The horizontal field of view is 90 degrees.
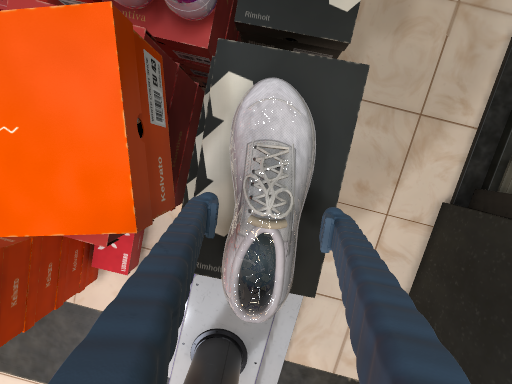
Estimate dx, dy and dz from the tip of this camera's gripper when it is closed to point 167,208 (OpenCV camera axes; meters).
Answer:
(-0.137, -0.011, 0.050)

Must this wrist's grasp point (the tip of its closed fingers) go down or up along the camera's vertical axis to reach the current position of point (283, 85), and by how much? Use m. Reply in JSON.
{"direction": "up", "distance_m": 0.165}

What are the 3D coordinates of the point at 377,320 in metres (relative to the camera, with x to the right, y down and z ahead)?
(0.046, 0.049, 0.097)

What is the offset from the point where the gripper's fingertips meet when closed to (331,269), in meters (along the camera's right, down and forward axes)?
(0.300, 0.290, 0.768)

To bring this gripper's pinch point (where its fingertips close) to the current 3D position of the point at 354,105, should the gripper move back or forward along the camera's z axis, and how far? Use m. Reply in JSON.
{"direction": "forward", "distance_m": 0.061}

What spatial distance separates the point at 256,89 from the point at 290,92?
0.04m

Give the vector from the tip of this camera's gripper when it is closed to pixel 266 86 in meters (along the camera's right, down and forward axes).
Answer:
(-0.002, -0.164, 0.016)

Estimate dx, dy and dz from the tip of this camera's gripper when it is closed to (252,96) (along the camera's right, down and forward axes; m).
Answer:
(-0.020, -0.153, 0.020)

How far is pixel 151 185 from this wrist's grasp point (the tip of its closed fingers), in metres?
0.15

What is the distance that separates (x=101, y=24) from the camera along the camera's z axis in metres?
0.24

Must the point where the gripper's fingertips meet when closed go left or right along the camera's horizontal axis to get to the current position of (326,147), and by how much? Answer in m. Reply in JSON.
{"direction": "right", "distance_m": 0.087}

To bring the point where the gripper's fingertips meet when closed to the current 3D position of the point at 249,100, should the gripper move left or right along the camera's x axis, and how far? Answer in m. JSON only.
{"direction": "left", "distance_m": 0.023}

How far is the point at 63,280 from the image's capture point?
912 millimetres

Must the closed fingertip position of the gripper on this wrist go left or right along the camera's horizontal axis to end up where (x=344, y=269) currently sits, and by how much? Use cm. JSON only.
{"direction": "right", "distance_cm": 4.4}

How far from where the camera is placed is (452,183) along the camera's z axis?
1.00 m

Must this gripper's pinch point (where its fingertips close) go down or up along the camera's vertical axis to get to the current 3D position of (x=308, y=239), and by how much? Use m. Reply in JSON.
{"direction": "down", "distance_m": 0.039}

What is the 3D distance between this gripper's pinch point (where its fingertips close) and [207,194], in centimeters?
7.7

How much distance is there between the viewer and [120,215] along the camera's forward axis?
0.855ft
